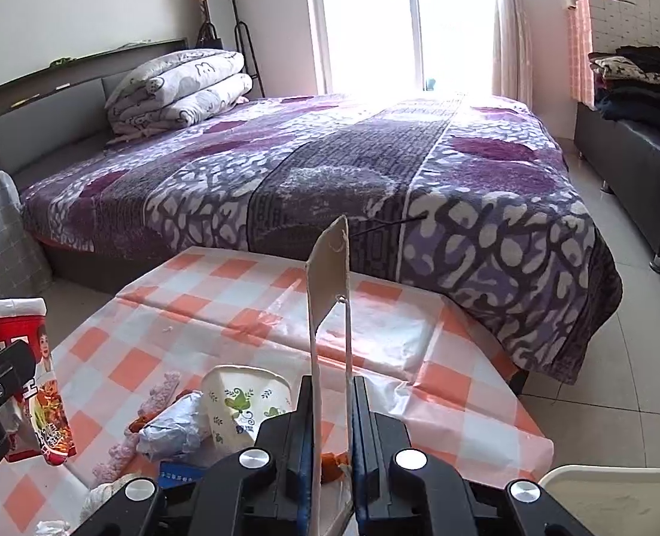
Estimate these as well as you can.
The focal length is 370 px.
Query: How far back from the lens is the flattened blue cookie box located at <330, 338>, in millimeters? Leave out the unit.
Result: 395
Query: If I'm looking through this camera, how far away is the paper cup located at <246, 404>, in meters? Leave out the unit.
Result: 0.284
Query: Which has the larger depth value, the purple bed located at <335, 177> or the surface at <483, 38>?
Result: surface at <483, 38>
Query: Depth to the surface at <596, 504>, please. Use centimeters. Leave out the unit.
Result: 23.1
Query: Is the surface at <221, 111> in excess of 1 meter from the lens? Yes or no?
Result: Yes
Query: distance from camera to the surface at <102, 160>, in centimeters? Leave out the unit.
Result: 132.8
